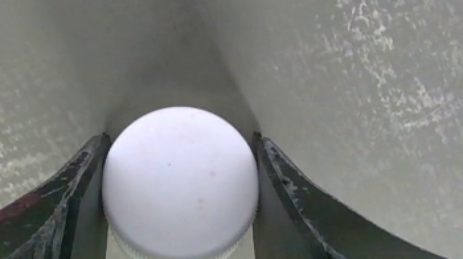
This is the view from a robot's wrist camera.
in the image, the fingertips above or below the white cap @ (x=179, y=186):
above
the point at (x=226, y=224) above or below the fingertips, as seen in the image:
below
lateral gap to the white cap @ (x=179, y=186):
0.001 meters left
